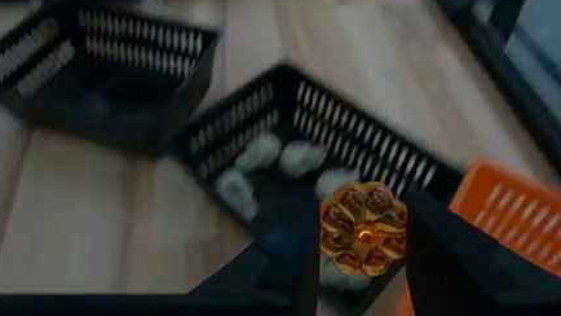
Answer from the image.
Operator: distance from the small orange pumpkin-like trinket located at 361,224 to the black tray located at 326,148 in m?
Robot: Approximately 0.215 m
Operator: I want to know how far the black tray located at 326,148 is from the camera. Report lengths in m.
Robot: Approximately 0.314 m
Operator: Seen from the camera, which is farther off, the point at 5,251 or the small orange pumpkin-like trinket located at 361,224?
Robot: The point at 5,251
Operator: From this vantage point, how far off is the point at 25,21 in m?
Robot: Approximately 0.339 m
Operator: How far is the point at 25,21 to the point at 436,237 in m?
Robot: Approximately 0.369 m
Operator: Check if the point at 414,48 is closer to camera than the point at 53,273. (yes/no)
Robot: No
